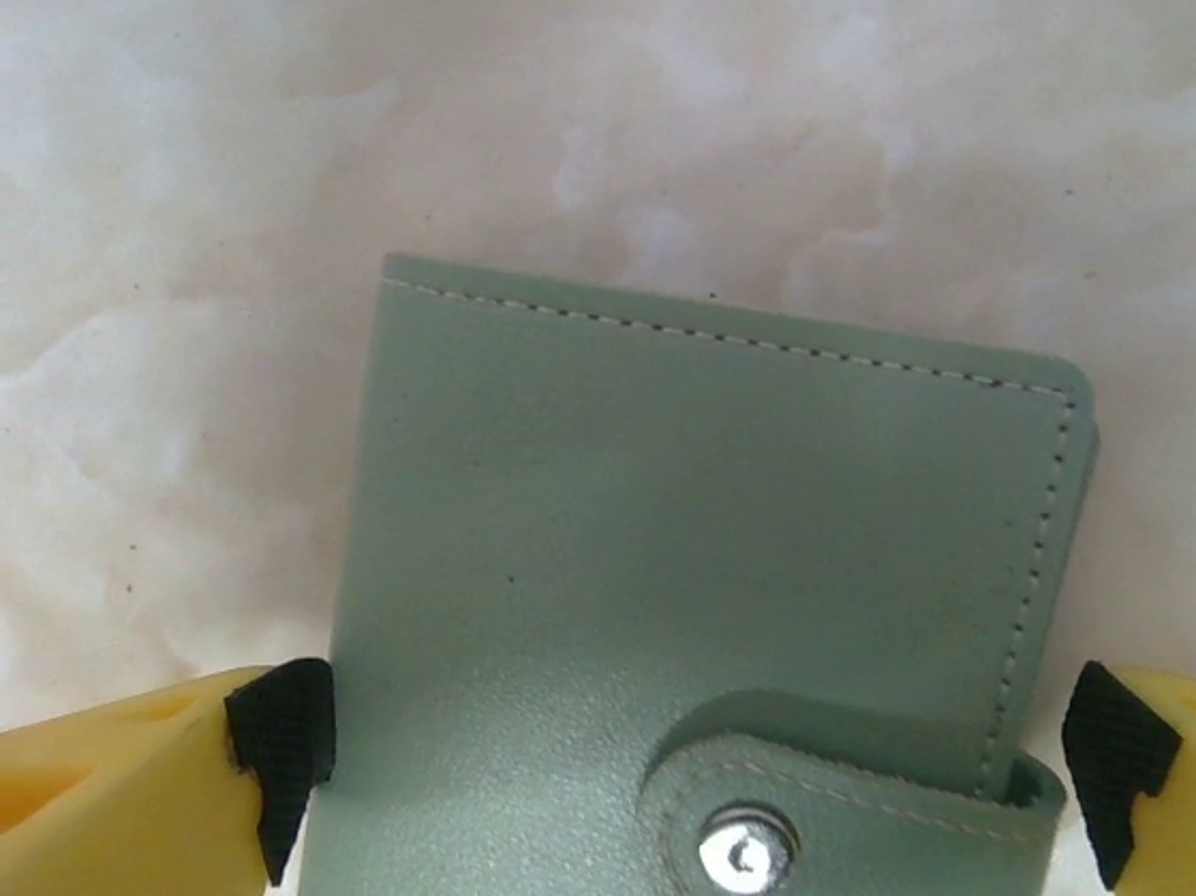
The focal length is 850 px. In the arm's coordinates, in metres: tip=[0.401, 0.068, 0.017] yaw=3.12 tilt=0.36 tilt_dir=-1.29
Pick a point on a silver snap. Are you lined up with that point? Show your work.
Silver snap: at (749, 847)
Going straight down, the gripper lands at: (690, 709)
Gap right in the image ≈ 0.007 m
Gap up in the image ≈ -0.011 m
Image right, in the arm's axes = (cos(yaw), sin(yaw)) = (cos(3.12), sin(3.12)) = (-1.000, 0.022)
Image up, in the arm's axes = (-sin(yaw), cos(yaw)) = (-0.022, -1.000)
Move = gap right × image right + gap up × image up = 0.007 × (-1.000, 0.022) + (-0.011) × (-0.022, -1.000) = (-0.007, 0.011) m
Goal = tip + move = (0.401, 0.068) + (-0.007, 0.011) = (0.394, 0.079) m
Length of the move = √((-0.007)² + 0.011²) = 0.013 m
Lined up (within 0.02 m)? 0.013 < 0.02, so yes
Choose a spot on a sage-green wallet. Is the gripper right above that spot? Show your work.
Sage-green wallet: at (700, 580)
Going straight down, the gripper lands at: (690, 709)
Gap right in the image ≈ 0.002 m
Gap up in the image ≈ 0.017 m
Image right, in the arm's axes = (cos(yaw), sin(yaw)) = (cos(3.12), sin(3.12)) = (-1.000, 0.022)
Image up, in the arm's axes = (-sin(yaw), cos(yaw)) = (-0.022, -1.000)
Move = gap right × image right + gap up × image up = 0.002 × (-1.000, 0.022) + 0.017 × (-0.022, -1.000) = (-0.002, -0.017) m
Goal = tip + move = (0.401, 0.068) + (-0.002, -0.017) = (0.399, 0.051) m
Length of the move = √((-0.002)² + (-0.017)²) = 0.017 m
Lined up (within 0.02 m)? 0.017 < 0.02, so yes
